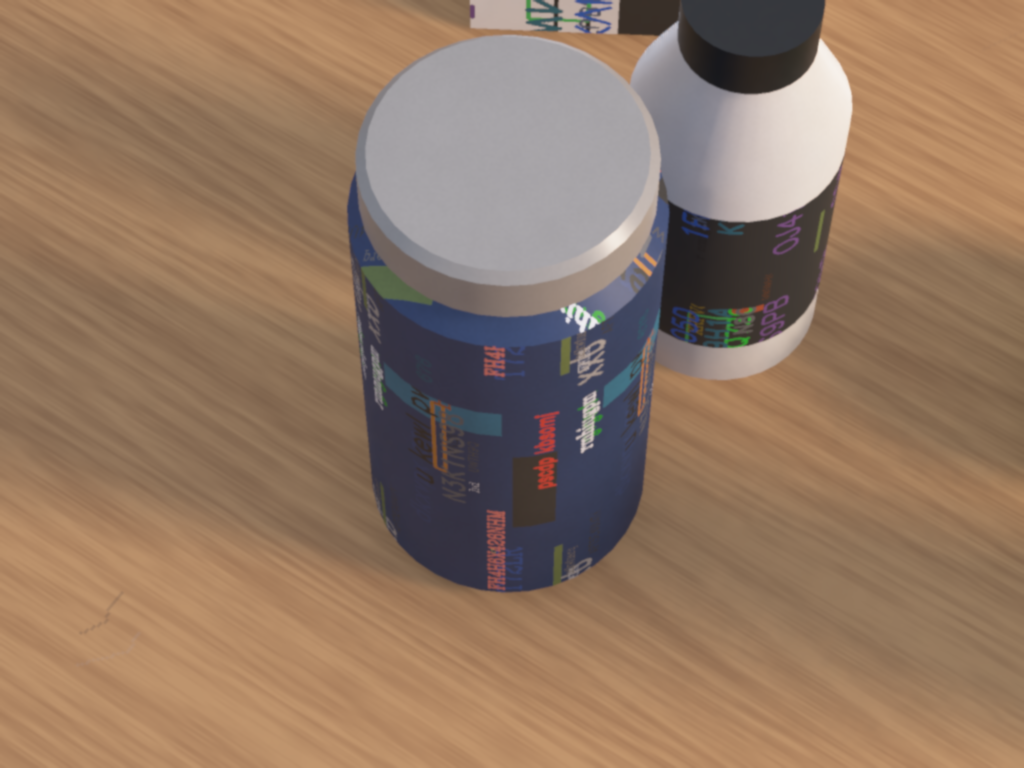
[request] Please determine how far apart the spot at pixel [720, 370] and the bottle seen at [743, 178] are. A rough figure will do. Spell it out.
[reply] seventy-eight millimetres
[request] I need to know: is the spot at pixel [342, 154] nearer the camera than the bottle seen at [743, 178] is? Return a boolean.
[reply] false
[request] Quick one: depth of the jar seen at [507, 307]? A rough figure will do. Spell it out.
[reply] four hundred ninety-five millimetres
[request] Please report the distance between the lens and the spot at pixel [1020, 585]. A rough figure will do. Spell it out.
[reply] six hundred four millimetres
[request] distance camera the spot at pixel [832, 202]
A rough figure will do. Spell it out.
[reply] five hundred ninety millimetres
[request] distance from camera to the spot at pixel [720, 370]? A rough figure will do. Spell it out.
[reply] six hundred twenty-seven millimetres
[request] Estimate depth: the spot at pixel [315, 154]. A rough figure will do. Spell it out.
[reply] six hundred sixty-four millimetres
